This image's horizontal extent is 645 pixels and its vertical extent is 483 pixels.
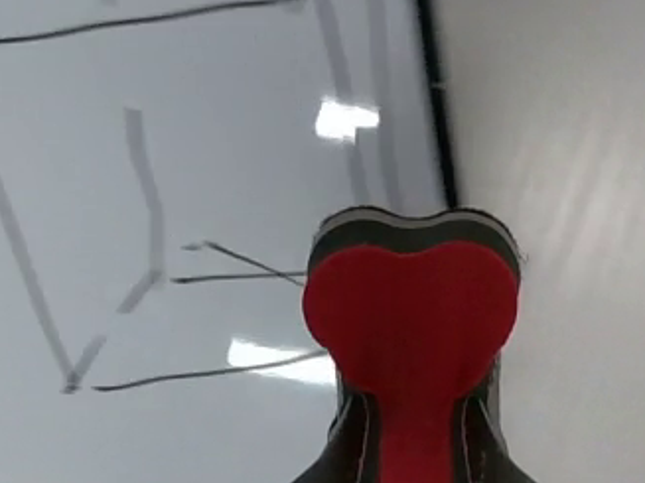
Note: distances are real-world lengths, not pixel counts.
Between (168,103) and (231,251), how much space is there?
0.139 ft

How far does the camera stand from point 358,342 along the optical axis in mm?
138

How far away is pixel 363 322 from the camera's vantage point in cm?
13.7

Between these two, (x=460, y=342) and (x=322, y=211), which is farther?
(x=322, y=211)

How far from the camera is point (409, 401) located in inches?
5.57

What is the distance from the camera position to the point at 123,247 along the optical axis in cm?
22.6

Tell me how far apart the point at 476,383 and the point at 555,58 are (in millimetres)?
101

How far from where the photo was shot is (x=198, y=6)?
0.209 m

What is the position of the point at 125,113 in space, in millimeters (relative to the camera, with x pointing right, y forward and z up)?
(-52, 218, 33)

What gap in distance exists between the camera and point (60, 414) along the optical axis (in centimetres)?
24.1

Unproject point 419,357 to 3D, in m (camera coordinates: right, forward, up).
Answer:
(0.017, 0.138, -0.021)

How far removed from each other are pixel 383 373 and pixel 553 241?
9.1 cm

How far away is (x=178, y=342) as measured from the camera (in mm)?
230

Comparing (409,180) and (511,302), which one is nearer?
(511,302)

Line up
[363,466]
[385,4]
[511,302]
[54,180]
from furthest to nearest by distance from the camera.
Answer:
[54,180]
[385,4]
[511,302]
[363,466]

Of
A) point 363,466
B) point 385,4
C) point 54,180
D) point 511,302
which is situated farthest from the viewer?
point 54,180

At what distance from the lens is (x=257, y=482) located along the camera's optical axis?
9.36 inches

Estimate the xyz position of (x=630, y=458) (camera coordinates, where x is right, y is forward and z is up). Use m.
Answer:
(0.094, 0.221, -0.066)

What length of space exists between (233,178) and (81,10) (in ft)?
0.184

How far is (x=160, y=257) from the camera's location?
22.5 centimetres

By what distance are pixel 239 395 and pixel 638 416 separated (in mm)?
120

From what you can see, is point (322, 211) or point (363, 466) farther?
point (322, 211)

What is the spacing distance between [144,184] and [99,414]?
73 millimetres
